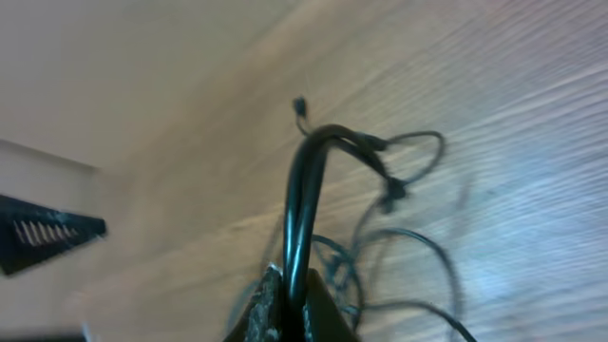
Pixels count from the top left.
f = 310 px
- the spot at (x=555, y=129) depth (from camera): 269mm
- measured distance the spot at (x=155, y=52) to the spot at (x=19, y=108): 395mm
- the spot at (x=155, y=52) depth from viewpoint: 642mm
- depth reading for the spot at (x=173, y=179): 666mm
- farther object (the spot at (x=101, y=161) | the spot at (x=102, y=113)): The spot at (x=101, y=161)
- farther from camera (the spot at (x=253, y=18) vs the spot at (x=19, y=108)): The spot at (x=19, y=108)
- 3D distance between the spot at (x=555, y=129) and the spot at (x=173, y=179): 642mm
